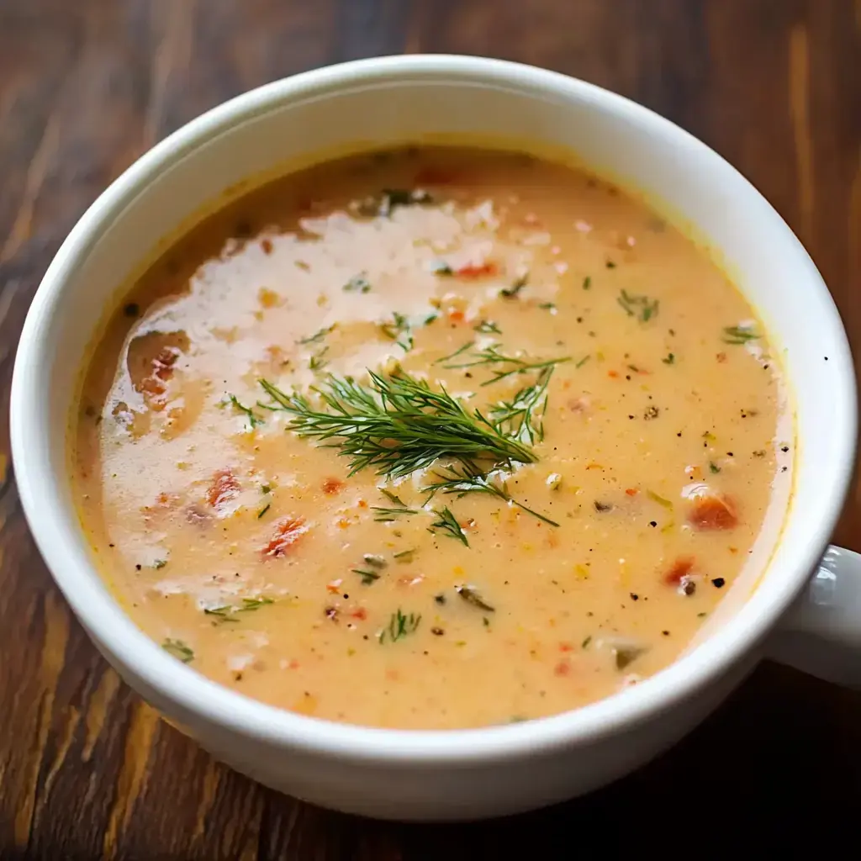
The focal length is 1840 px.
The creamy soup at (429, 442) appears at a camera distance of 10.9 in.
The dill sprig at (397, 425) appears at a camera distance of 10.9 in.
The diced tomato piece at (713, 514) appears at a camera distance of 10.7 in.
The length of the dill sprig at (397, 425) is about 1.7 in.
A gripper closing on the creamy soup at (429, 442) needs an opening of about 4.2 in.
